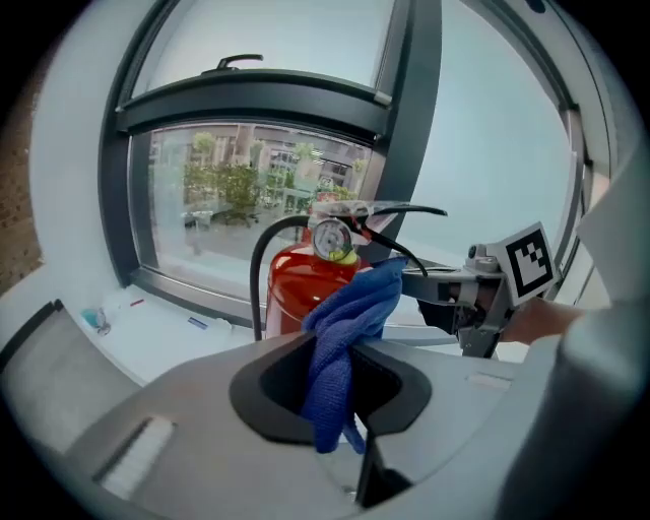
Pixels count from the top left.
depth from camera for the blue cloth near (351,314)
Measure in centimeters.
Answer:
around 10.0 cm
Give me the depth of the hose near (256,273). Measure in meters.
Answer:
around 0.195 m
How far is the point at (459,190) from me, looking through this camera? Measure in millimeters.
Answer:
around 366 mm
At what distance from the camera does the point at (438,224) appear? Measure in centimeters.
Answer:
around 41.3 cm
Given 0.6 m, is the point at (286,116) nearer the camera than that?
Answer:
yes
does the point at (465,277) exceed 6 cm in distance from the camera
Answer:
yes
